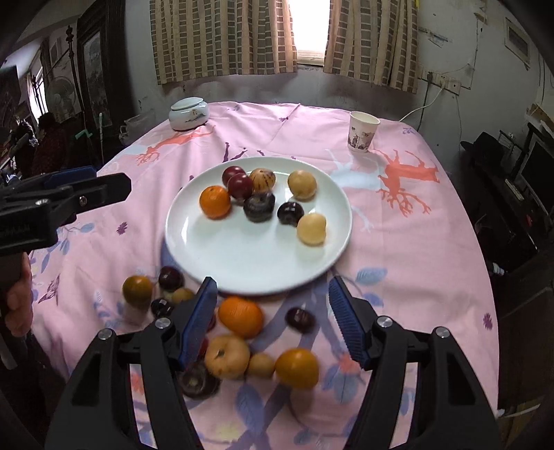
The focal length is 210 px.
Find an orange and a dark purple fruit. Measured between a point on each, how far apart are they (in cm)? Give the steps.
Orange: pixel (239, 314), depth: about 18.1 cm
Dark purple fruit: pixel (291, 211), depth: about 28.0 cm
Difference in the image plane: about 11.4 cm
Depth difference = 28.0 - 18.1 = 9.9 cm
Straight-line distance = sqrt(difference in the image plane^2 + depth difference^2) = sqrt(11.4^2 + 9.9^2) = 15.1 cm
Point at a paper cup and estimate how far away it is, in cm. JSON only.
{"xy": [362, 130], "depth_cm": 40.2}
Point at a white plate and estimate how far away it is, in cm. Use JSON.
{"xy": [251, 258], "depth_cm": 26.1}
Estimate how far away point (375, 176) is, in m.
0.368
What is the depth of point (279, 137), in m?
0.500
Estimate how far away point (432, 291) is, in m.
0.207
